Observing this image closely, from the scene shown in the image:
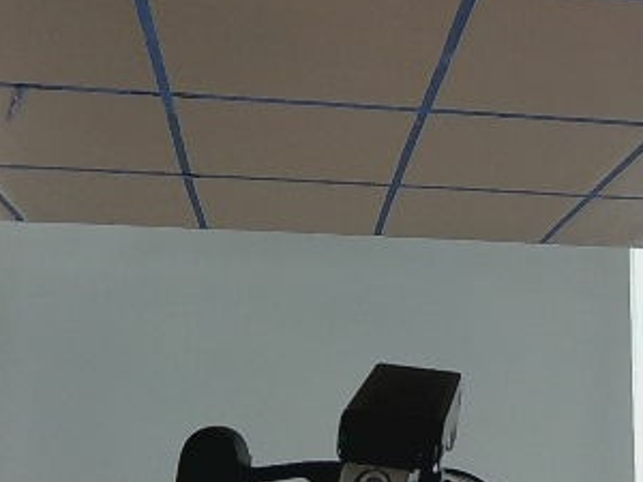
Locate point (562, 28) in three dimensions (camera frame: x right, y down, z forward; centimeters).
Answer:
(18.9, -16.6, 77.9)

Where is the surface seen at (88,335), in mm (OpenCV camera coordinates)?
(-551, 227, 2417)

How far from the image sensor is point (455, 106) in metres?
0.937

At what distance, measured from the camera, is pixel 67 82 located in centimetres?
92.3

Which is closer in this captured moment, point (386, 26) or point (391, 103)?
point (386, 26)

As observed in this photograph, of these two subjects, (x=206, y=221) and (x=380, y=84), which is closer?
(x=380, y=84)

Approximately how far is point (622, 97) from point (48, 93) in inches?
20.66

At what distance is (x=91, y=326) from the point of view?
2421mm

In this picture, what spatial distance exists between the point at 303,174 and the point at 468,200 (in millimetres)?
217

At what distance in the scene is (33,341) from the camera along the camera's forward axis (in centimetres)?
241.8

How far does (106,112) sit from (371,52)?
29.4 cm

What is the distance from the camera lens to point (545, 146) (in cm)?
103.9

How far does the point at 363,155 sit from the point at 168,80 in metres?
0.254

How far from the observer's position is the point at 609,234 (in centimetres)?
137.5

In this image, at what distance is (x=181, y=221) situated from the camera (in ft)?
4.467

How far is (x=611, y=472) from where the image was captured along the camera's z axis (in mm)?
2339

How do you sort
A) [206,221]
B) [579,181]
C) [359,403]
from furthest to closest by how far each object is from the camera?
[206,221], [579,181], [359,403]

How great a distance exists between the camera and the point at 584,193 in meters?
1.185

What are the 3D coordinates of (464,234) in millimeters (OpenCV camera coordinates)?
(202, -9, 1399)

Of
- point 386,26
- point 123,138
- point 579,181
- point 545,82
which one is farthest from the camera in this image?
point 579,181

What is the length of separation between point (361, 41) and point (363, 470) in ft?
1.992

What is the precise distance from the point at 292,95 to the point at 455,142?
197 mm
